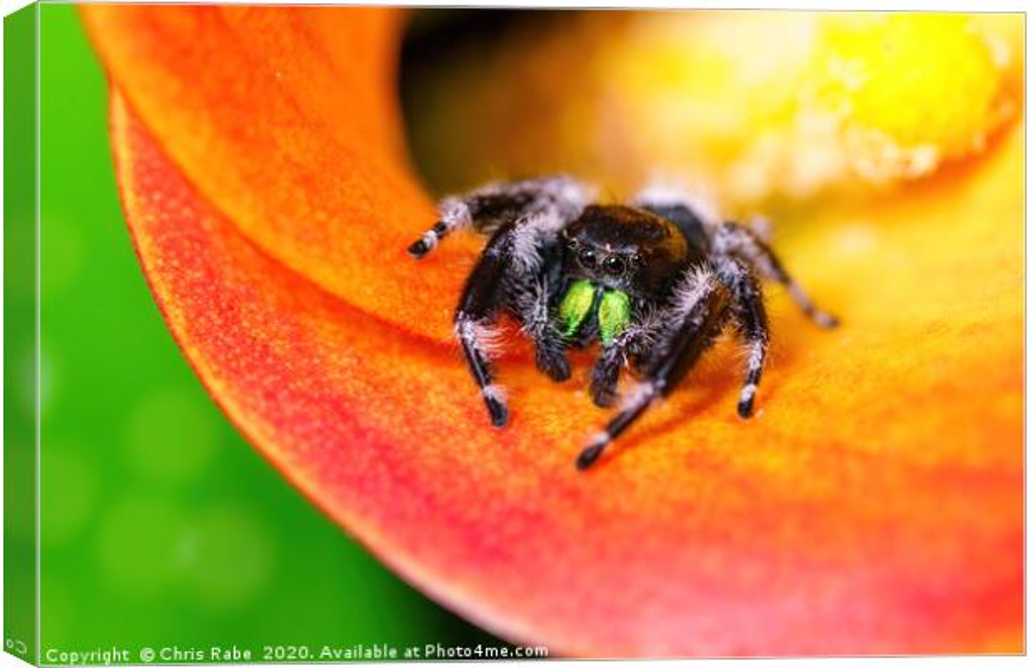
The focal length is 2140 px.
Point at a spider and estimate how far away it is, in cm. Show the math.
Location: (608, 289)
Opposite edges: (408, 249), (835, 323)
Span in pixels = √((835 - 408)² + (323 - 249)²) = 433 px
True span ≈ 1.6 cm
Depth = focal length × true span / span in pixels = 2140 × 1.6 / 433 = 7.9 cm
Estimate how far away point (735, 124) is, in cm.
9.6
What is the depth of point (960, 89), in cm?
8.8
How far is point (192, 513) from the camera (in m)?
0.089
